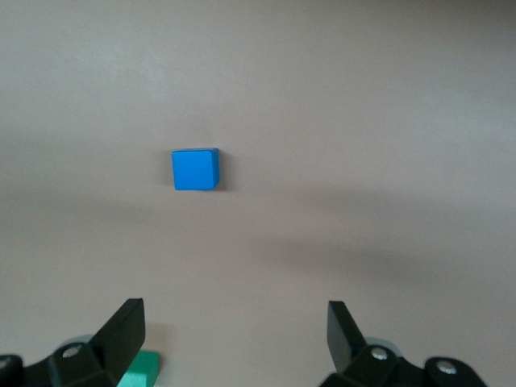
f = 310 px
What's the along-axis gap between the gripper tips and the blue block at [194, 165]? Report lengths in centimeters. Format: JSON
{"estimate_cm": 22.8}
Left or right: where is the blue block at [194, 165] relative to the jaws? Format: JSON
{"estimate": "left"}
